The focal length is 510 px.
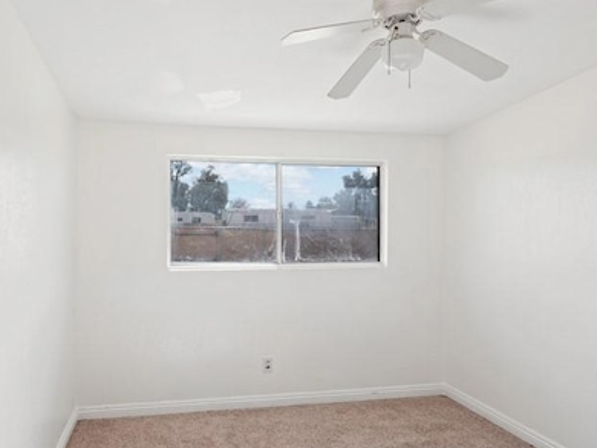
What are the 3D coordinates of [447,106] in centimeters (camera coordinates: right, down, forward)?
(98, -78, 345)

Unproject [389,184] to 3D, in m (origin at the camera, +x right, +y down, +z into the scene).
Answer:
(0.74, -0.32, 4.23)

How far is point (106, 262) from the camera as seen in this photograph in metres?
3.69

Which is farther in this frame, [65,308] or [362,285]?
[362,285]

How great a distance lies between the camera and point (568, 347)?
2999mm

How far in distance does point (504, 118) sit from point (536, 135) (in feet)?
1.21

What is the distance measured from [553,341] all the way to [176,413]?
259cm

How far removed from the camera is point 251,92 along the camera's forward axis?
3018 millimetres

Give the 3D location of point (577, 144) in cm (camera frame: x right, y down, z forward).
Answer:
(155, -44, 294)

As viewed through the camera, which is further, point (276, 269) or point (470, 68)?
point (276, 269)

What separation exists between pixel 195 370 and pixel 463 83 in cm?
270

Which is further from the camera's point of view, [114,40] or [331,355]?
[331,355]

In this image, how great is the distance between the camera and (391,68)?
205 cm

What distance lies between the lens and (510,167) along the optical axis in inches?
139

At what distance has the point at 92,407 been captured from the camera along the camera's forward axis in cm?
364

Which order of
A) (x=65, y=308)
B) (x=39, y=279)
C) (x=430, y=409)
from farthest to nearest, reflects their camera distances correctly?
1. (x=430, y=409)
2. (x=65, y=308)
3. (x=39, y=279)

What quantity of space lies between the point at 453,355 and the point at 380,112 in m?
2.06

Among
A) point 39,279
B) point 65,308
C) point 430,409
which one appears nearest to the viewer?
point 39,279

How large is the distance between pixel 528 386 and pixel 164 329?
2514mm

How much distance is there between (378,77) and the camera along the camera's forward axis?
285 cm

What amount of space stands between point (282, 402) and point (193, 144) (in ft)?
6.91

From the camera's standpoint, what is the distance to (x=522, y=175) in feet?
11.1

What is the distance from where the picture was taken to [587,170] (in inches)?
114
